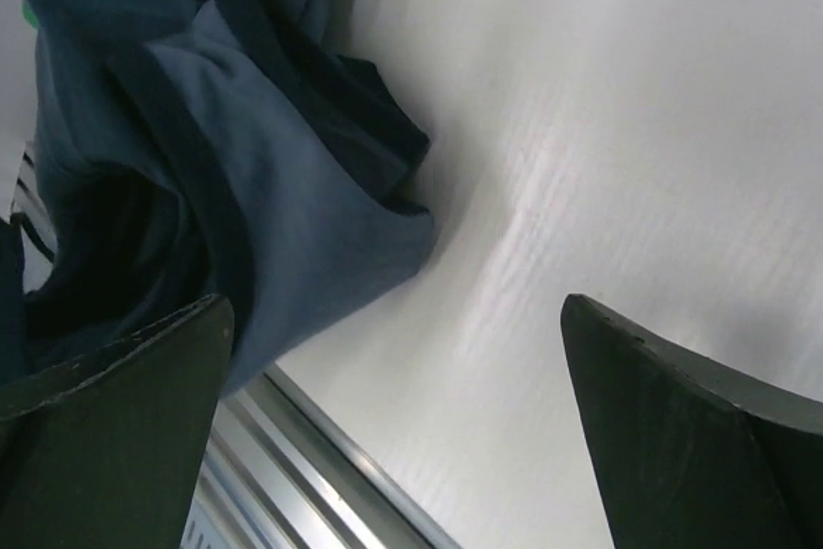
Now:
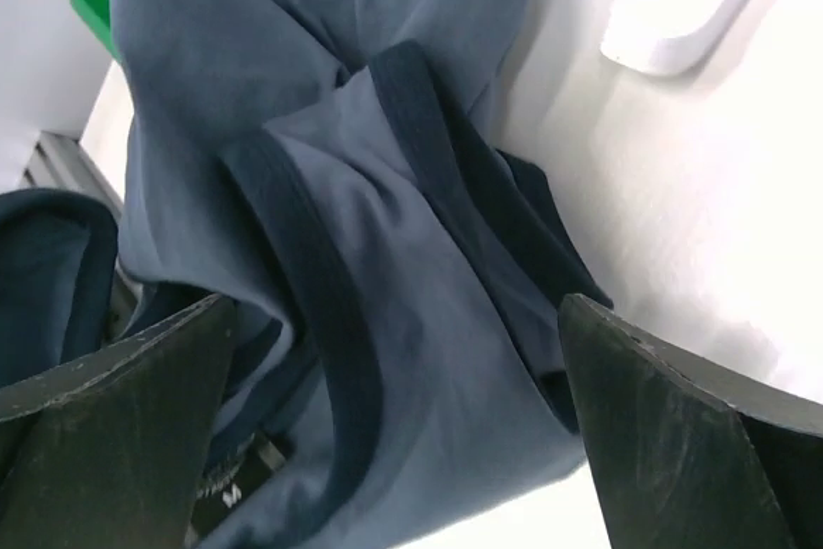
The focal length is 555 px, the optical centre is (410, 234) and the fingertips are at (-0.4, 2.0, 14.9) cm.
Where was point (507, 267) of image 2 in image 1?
[338, 118]
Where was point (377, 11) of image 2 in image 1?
out of view
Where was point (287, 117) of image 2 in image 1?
[159, 39]
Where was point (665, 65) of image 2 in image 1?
out of view
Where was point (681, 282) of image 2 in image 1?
[470, 117]
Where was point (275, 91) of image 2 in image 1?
[149, 22]
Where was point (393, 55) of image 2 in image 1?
out of view
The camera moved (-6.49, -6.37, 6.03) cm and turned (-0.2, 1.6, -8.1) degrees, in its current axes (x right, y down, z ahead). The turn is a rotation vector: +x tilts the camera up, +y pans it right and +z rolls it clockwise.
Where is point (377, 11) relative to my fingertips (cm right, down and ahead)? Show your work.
Match in image 1: out of view, so can't triangulate
Estimated depth ≈ 20.1 cm
Right of the camera = (x - centre x) × depth / focal length = (377 - 410) × 20.1 / 555 = -1.2 cm
Down from the camera = (y - centre y) × depth / focal length = (11 - 234) × 20.1 / 555 = -8.1 cm
From the fingertips = (right, down, depth) - fingertips = (-1.2, -8.1, 20.1) - (-0.4, 2.0, 14.9) = (-0.8, -10.1, 5.2) cm
Would closing now pinch that exact spot? no
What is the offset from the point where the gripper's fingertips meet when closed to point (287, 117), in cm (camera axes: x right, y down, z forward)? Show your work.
Match in image 1: (159, 39)
Lens distortion: small
With the camera's turn undone = (159, 39) rotated by (0.2, -1.6, 8.1) degrees = (171, -1)
Disparity in y = -1 - 117 = -118 px
Pixels from centre = -1 - 234 = -235 px
Depth = (focal length × move down - pixels from centre × move ahead) / disparity = (555 × (-6.37) - (-235) × 6.03) / (-118) = (-3535.35 - (-1417.05)) / (-118) = -2118.3 / (-118) = 18.0 cm
Right of the camera = (x - centre x) × depth / focal length = (287 - 410) × 18.0 / 555 = -4.0 cm
Down from the camera = (y - centre y) × depth / focal length = (117 - 234) × 18.0 / 555 = -3.8 cm
From the fingertips = (right, down, depth) - fingertips = (-4.0, -3.8, 18.0) - (-0.4, 2.0, 14.9) = (-3.6, -5.8, 3.1) cm
Would closing now pinch that exact spot? no
